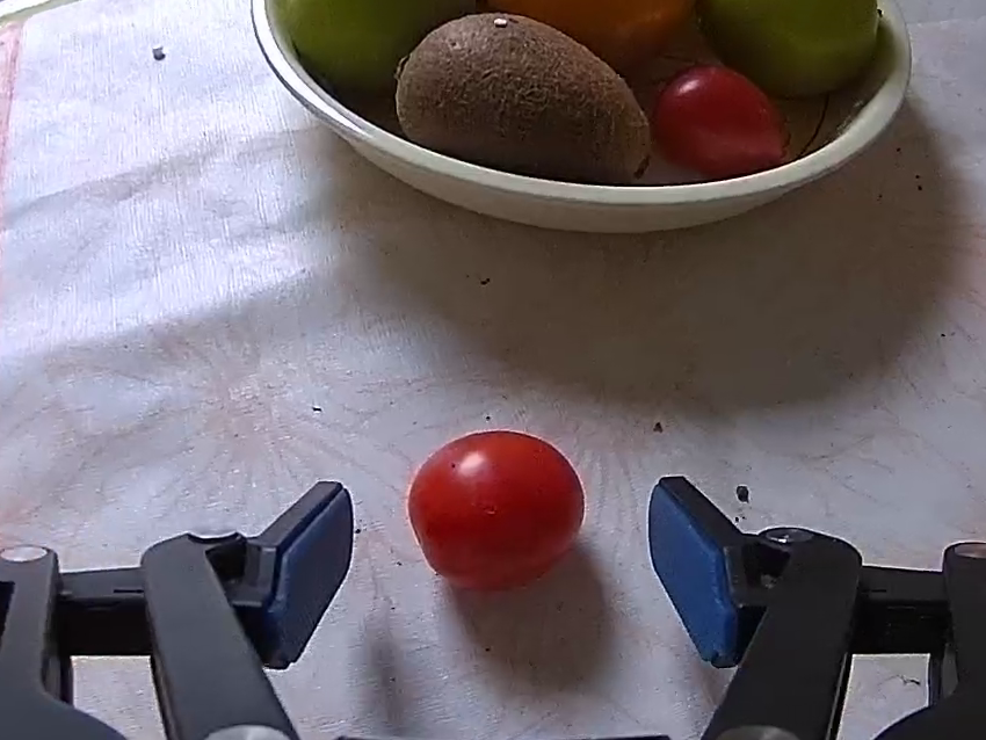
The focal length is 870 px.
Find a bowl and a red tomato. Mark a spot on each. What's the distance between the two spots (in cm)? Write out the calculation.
Bowl: pixel (853, 114), depth ~ 22.2 cm
Red tomato: pixel (499, 506), depth ~ 13.7 cm
Gap across the image ~ 12.9 cm
Depth gap = 22.2 - 13.7 = 8.5 cm
Distance = sqrt(gap across the image**2 + depth gap**2) = sqrt(12.9**2 + 8.5**2) = 15.4 cm
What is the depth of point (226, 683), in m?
0.071
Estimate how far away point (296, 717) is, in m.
0.150
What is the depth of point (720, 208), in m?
0.195
